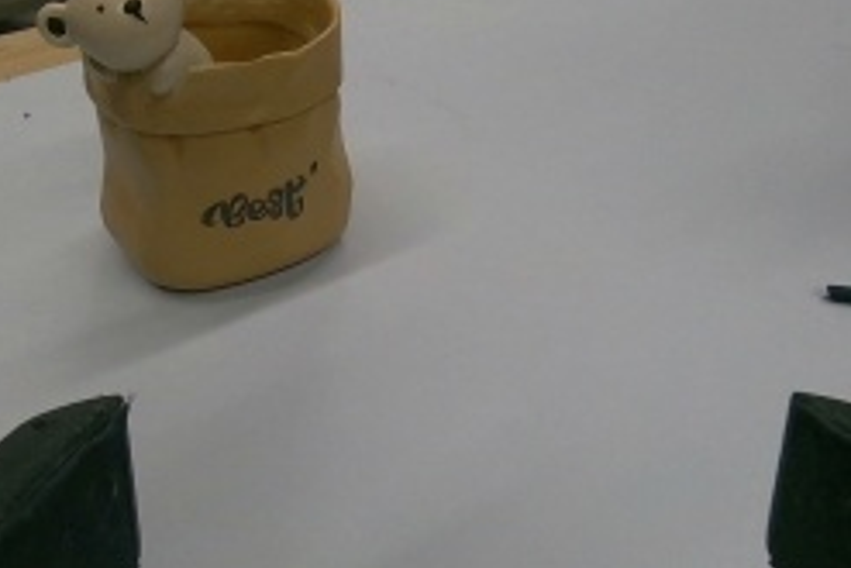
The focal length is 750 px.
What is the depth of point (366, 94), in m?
0.34
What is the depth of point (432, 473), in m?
0.21
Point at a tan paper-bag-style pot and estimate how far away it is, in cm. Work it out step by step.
Pixel: (225, 166)
Edge pixels: (103, 137), (340, 121)
Span in pixels = sqrt((340 - 103)^2 + (137 - 121)^2) = 238 px
True span: about 7.1 cm
Distance from the camera = focal length * true span / span in pixels = 750 * 7.1 / 238 = 22.4 cm
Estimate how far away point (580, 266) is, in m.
0.26
